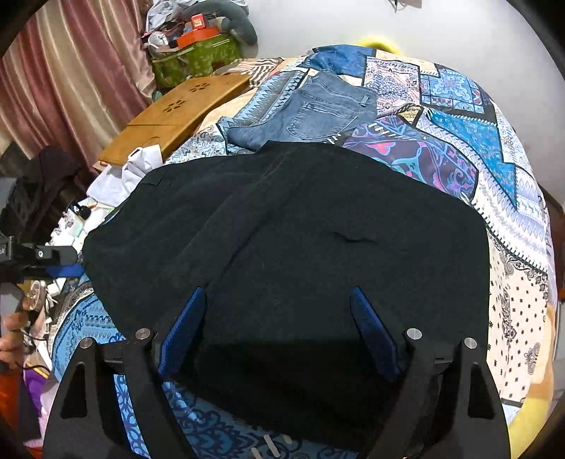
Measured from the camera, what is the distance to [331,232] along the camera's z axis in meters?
0.141

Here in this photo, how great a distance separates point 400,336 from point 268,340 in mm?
67

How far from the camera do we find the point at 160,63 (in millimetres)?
1060

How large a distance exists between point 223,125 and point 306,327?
394mm

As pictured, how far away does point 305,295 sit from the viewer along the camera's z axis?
0.393 feet

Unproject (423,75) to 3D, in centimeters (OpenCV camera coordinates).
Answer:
(42.6, -46.2, 39.3)

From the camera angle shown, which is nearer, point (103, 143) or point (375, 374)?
point (375, 374)

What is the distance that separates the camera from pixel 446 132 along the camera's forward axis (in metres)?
0.239

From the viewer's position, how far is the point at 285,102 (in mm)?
413

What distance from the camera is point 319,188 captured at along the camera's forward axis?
0.165 metres

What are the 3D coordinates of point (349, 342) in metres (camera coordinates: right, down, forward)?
(0.039, 0.057, 0.101)

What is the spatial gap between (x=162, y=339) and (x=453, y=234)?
193mm

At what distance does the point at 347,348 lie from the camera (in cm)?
9.9

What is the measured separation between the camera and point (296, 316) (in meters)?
0.113

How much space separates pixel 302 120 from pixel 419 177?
26.1cm

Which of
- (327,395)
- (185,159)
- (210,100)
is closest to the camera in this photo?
(327,395)

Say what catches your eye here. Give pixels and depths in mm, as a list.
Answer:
- green bag (194,59): 996 mm
- wooden lap desk (176,113): 526 mm
- pants (317,247): 137 mm

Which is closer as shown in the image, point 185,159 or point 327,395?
point 327,395
